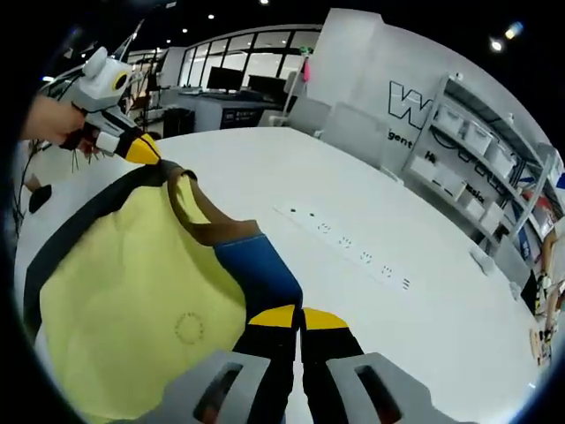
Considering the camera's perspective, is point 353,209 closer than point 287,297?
No

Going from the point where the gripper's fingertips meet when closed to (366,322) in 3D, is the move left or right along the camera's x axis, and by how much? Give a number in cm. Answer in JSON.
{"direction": "right", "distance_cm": 7.6}

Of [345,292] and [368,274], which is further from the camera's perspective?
[368,274]

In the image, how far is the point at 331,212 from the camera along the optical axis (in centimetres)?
34.8

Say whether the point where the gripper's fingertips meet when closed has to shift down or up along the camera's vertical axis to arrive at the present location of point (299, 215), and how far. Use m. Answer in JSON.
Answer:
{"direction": "up", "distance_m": 0.065}

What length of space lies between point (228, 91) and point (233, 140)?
244.9 cm

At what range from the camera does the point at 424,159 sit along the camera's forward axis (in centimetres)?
140.2

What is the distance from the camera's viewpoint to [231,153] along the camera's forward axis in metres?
0.447

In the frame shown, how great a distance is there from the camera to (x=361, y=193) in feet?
1.549

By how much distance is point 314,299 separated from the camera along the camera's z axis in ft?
0.644

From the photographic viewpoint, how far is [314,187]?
41.1cm

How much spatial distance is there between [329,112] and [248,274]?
2211mm

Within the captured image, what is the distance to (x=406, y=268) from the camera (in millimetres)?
280

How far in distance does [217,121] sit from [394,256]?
205.2cm

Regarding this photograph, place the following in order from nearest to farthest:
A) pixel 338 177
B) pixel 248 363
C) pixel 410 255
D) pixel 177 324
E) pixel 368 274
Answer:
pixel 248 363 < pixel 177 324 < pixel 368 274 < pixel 410 255 < pixel 338 177

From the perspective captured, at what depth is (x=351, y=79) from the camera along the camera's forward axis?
1.682 m

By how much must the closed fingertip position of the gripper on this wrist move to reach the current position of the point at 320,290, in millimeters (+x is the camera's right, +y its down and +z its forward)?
(20, 26, 81)

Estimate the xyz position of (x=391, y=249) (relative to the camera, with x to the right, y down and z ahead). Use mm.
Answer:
(183, 53, 312)

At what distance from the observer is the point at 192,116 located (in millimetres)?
1802

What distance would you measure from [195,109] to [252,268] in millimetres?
2466

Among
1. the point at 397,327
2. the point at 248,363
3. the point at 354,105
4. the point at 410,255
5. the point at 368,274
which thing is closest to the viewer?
the point at 248,363

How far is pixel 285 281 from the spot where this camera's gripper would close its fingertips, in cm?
2.1

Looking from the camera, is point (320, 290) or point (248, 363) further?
point (320, 290)

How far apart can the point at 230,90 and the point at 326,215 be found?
287.9cm

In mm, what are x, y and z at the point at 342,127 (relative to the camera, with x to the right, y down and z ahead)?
(344, -648, 1147)

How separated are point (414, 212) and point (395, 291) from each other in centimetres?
37.8

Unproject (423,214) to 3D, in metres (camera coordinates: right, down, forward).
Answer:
(0.442, -0.023, 0.524)
